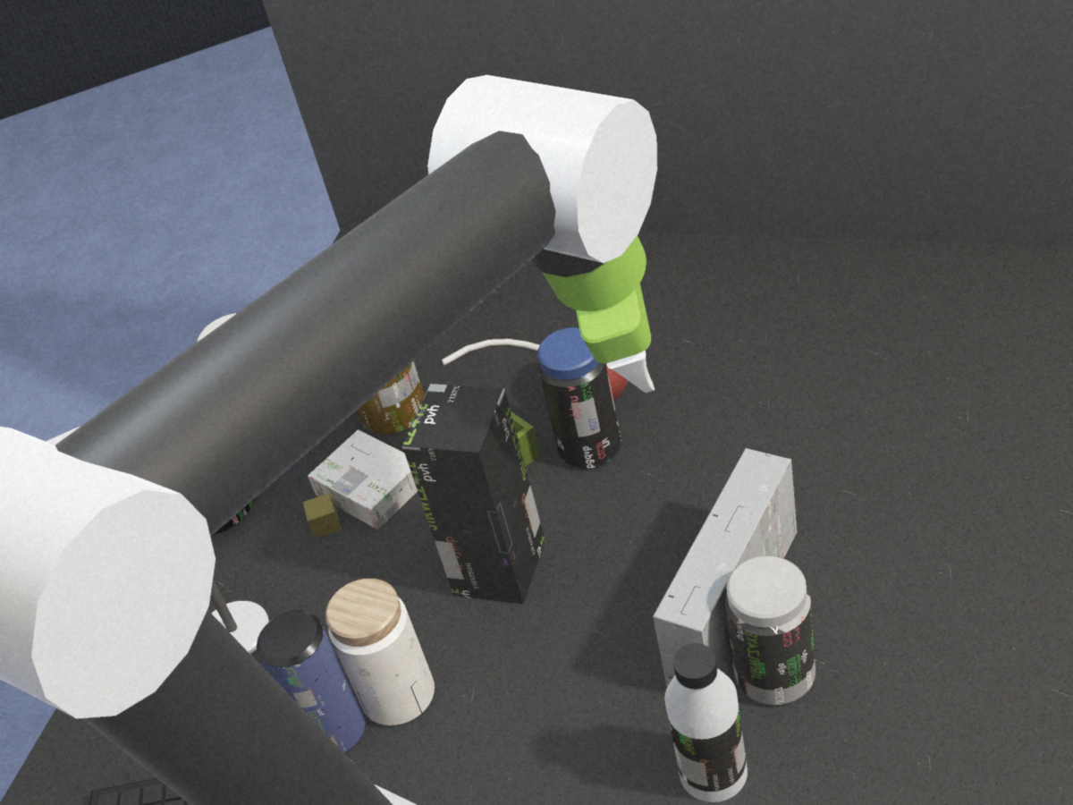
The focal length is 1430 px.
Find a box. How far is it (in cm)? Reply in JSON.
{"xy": [721, 548], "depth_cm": 113.0}
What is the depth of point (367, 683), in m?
1.13
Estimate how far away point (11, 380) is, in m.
2.63
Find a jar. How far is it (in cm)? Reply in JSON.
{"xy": [379, 651], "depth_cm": 110.7}
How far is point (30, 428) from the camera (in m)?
2.52
